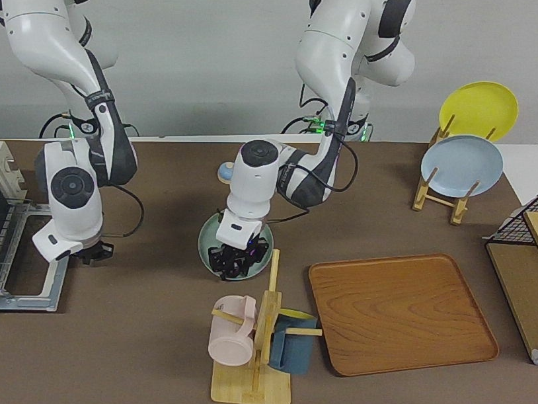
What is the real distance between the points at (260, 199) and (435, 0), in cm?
133.6
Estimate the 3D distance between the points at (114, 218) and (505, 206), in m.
1.066
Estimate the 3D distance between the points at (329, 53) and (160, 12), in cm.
100.9
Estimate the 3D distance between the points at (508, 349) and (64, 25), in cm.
111.1
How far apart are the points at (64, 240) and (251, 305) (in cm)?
36.5
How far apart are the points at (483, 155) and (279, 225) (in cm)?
53.9
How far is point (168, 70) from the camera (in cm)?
173.8
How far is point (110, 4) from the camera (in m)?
1.498
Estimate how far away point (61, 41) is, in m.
0.705
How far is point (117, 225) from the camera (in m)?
1.063
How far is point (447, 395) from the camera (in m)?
0.828
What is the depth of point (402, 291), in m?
0.958
